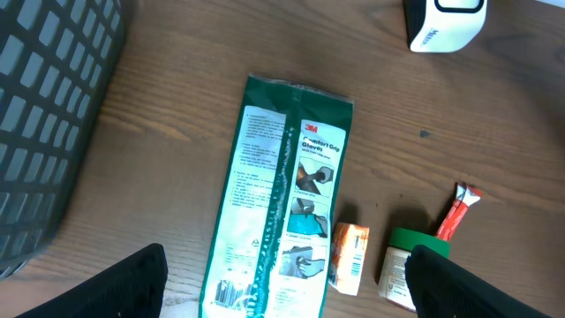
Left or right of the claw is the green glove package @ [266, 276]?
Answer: left
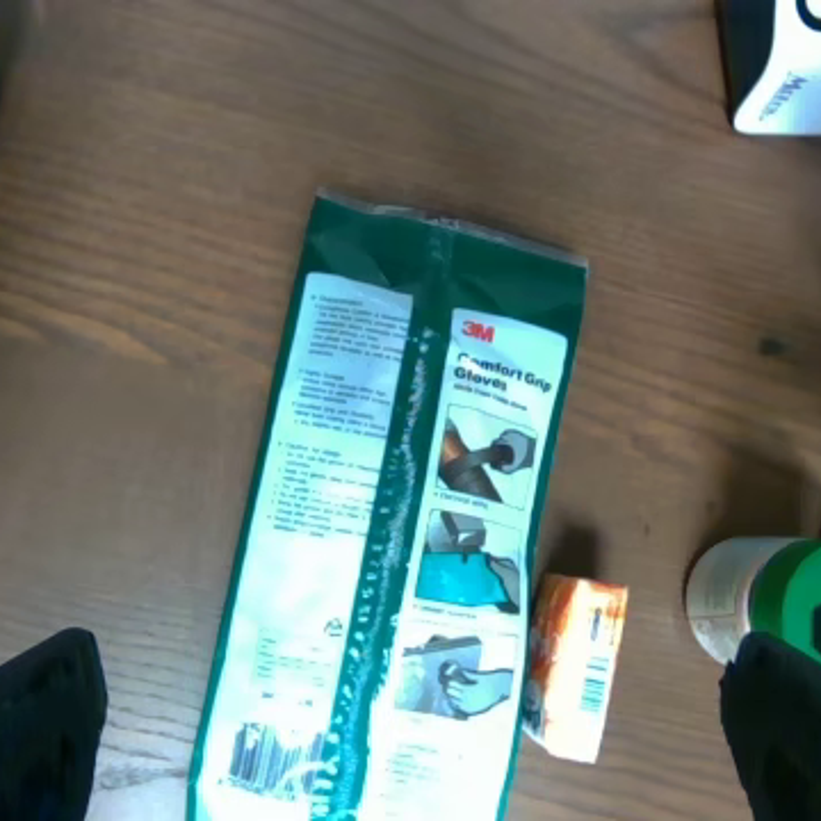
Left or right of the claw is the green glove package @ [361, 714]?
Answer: left
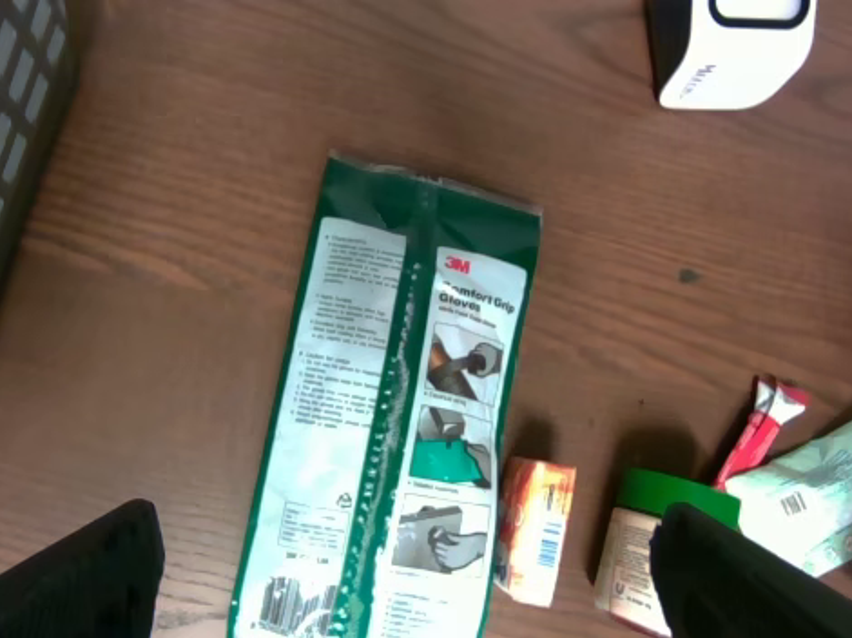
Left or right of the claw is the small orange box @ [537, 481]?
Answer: right
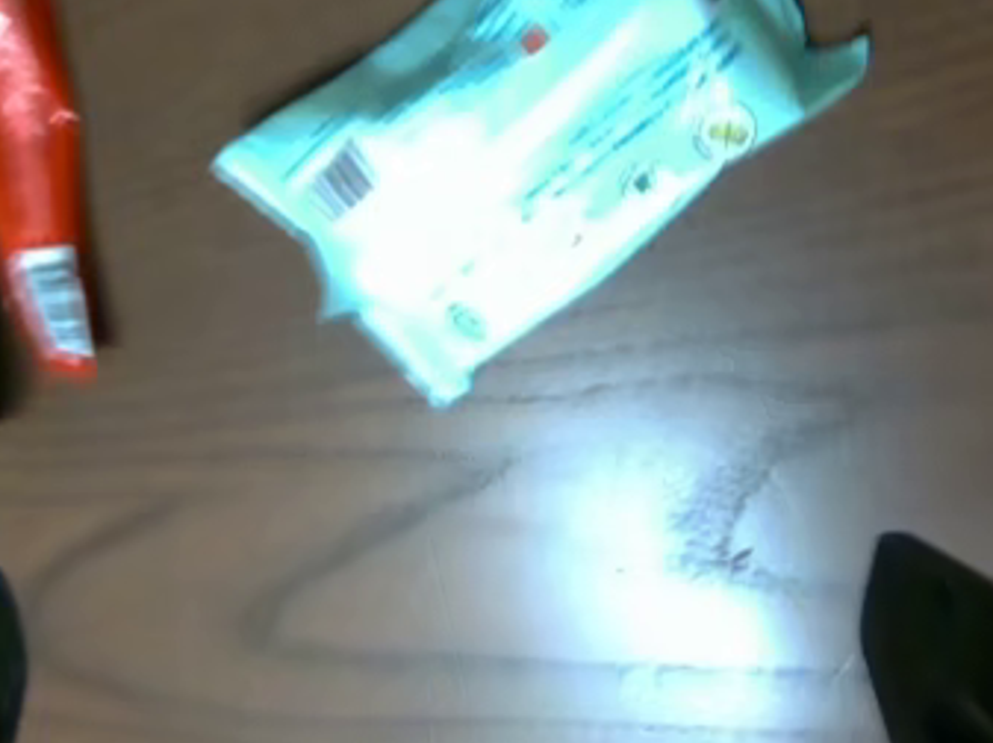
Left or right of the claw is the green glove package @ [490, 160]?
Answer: right
